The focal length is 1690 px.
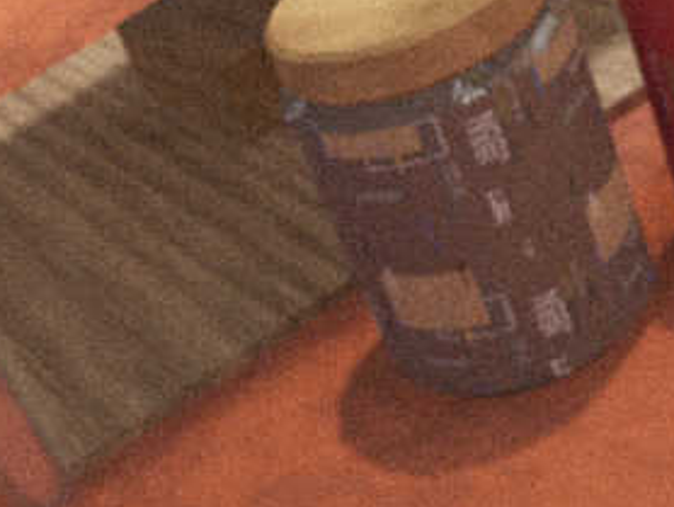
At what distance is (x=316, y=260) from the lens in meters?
0.534

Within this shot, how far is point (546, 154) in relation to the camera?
1.351ft

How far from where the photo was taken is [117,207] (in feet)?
2.031

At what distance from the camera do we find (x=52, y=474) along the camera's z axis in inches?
18.77

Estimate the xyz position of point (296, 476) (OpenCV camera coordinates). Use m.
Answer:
(-0.011, 0.060, 0.453)

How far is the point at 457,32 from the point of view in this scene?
0.393 meters

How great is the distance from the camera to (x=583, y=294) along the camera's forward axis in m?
0.430

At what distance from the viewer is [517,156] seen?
1.337ft

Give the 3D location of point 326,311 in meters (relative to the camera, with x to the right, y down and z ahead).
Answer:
(-0.003, 0.018, 0.517)

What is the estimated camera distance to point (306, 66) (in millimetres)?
405

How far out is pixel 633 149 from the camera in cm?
52.9
